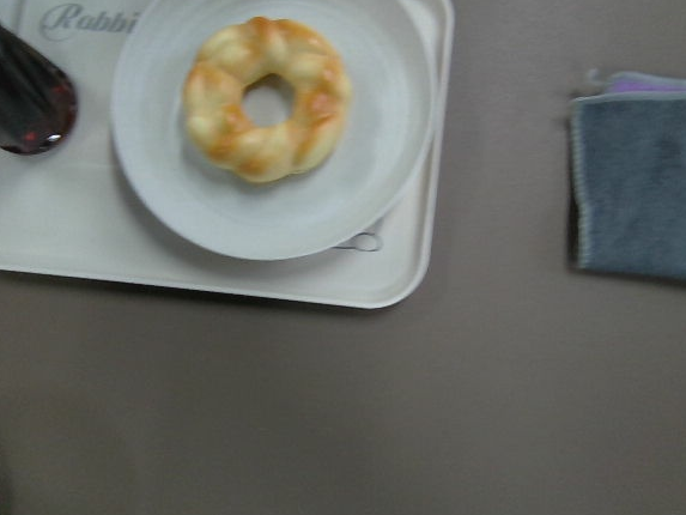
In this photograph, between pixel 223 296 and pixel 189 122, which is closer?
pixel 189 122

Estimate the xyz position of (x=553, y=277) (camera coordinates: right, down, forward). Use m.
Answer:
(0.132, 0.012, 0.350)

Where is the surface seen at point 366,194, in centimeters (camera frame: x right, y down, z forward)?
(1.5, -4.0, 34.9)

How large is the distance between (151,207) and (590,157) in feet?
0.906

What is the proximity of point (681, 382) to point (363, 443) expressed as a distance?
19.9 centimetres

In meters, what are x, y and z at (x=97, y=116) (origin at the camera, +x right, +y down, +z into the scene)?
(-0.163, -0.093, 0.365)

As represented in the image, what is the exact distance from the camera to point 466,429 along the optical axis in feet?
1.120

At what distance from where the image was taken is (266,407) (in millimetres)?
345

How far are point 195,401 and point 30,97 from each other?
208mm

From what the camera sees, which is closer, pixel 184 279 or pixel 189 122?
pixel 189 122

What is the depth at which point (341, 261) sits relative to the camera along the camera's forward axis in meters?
0.351

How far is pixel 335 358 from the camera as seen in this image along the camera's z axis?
347 millimetres

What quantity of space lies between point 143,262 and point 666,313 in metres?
0.331

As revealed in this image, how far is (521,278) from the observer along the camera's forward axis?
350 millimetres

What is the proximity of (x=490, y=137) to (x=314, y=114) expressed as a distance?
0.384 ft

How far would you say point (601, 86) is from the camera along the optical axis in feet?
1.184

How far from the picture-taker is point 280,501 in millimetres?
339

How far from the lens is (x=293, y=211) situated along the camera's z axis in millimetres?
351

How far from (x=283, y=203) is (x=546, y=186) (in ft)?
0.554

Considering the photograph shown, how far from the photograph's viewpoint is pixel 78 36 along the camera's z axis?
1.217 ft
